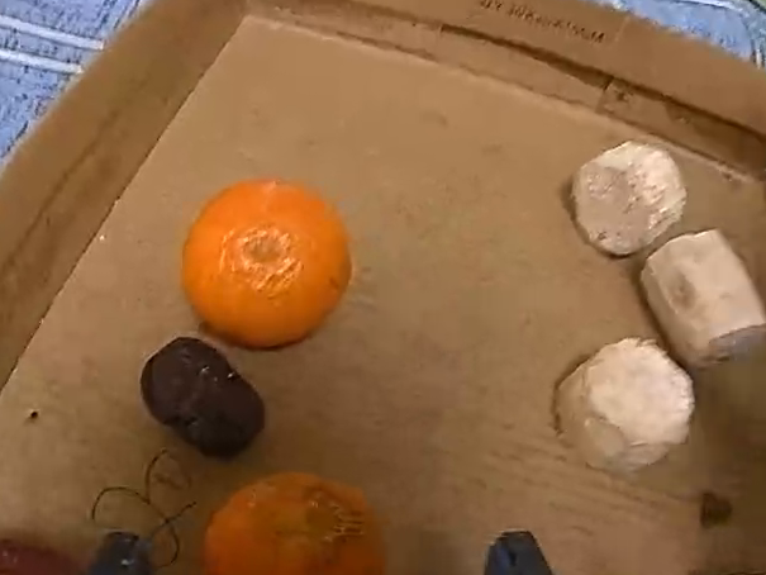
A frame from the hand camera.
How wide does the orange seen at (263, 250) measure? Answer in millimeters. about 36 mm
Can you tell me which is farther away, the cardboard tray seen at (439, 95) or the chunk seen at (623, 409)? the cardboard tray
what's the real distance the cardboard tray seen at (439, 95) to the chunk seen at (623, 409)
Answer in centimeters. about 12.6 cm
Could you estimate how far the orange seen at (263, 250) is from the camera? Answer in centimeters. about 15.9 cm
